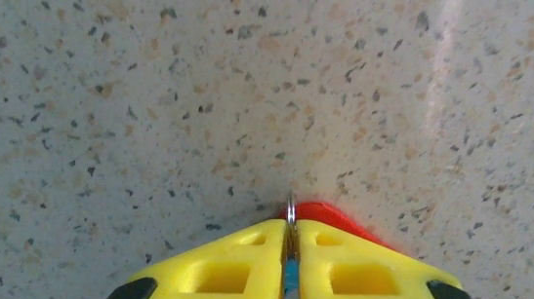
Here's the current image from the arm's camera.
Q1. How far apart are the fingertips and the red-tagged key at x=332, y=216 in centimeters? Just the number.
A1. 1.6

